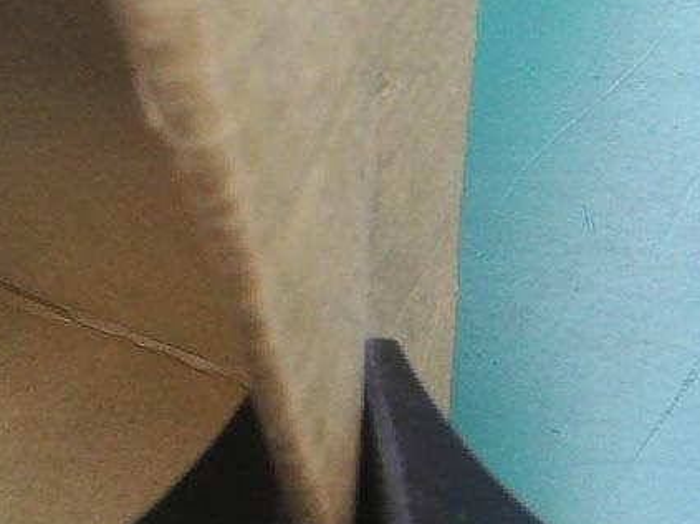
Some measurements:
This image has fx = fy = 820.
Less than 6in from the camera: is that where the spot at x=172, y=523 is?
Yes.

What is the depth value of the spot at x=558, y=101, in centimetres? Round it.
26cm.

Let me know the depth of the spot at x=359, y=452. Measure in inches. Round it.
4in.

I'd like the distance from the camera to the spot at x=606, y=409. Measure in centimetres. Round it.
22cm.

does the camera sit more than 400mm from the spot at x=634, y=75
No.

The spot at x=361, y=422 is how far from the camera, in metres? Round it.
0.10m.

